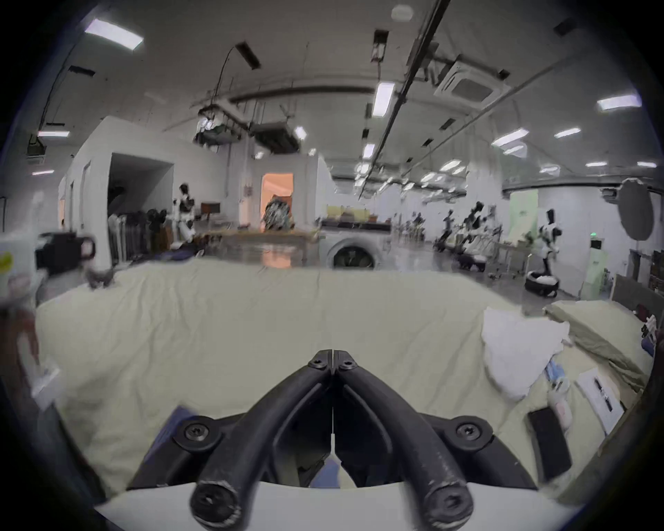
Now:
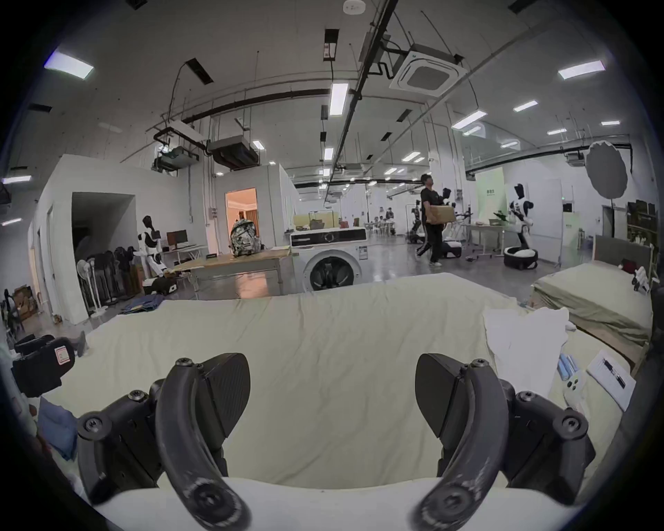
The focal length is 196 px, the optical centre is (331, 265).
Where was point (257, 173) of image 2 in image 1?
[296, 159]
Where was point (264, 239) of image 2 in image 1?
[295, 220]
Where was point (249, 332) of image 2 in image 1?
[269, 289]
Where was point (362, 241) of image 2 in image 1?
[387, 234]
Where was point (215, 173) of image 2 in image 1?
[255, 154]
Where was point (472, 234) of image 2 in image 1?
[500, 252]
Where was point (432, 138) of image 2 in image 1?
[472, 151]
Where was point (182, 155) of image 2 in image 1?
[225, 133]
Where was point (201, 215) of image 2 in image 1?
[236, 191]
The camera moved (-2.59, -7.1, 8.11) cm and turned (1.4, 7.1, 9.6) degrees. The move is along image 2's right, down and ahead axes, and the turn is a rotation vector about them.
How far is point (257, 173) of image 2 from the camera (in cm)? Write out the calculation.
Same point in image 1: (296, 159)
Lens distortion: too large to triangulate
Depth: about 576.4 cm
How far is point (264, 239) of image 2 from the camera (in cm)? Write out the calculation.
Same point in image 1: (295, 220)
Lens distortion: small
With the camera's turn undone = (295, 220) rotated by (-1.4, -7.1, -9.6) degrees = (263, 232)
Parallax in y = 232 - 239 = -7 px, too small to triangulate
Depth: about 619.0 cm
